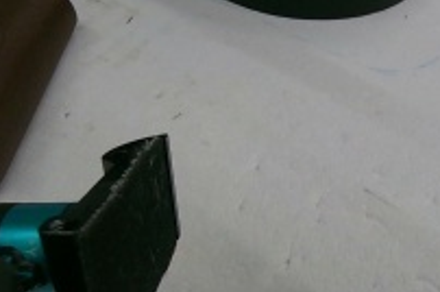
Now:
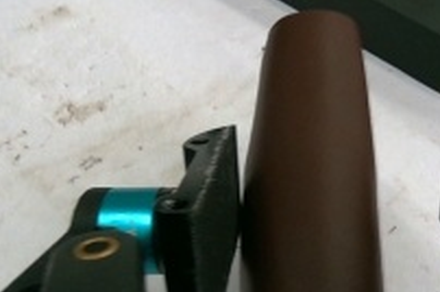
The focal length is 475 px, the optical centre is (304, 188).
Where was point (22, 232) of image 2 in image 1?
out of view
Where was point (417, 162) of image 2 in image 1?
[208, 61]
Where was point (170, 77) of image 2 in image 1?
out of view
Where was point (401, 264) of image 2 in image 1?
[181, 144]
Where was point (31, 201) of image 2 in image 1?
out of view
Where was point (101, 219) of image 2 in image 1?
on the gripper
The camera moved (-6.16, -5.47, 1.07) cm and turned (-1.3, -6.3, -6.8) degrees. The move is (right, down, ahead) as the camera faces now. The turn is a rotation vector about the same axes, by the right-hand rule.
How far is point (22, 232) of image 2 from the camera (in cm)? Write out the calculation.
Same point in image 1: out of view, so can't triangulate
Depth by eye ≈ 17.7 cm
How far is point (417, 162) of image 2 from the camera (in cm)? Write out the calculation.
Same point in image 1: (208, 61)
Lens distortion: small
Corrected for the turn = (208, 61) rotated by (1.3, 6.3, 6.8) degrees = (277, 44)
Disparity in x = 277 − 417 = -140 px
Pixels from centre = 277 − 304 = -27 px
Depth = (focal length × move right − pixels from centre × move ahead) ÷ disparity = (475 × (-6.16) − (-27) × 1.07) ÷ (-140) = (-2926 − (-28.89)) ÷ (-140) = -2897.11 ÷ (-140) = 20.7 cm
